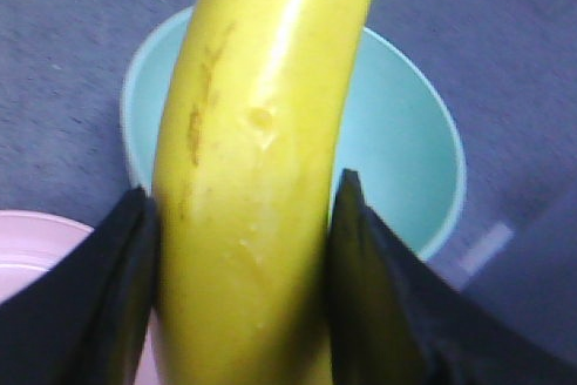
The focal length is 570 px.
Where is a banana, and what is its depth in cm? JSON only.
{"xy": [249, 129], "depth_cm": 10.8}
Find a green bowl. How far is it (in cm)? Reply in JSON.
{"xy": [400, 141], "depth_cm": 37.4}
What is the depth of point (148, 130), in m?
0.324
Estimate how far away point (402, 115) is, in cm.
37.5
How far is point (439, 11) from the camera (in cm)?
59.4
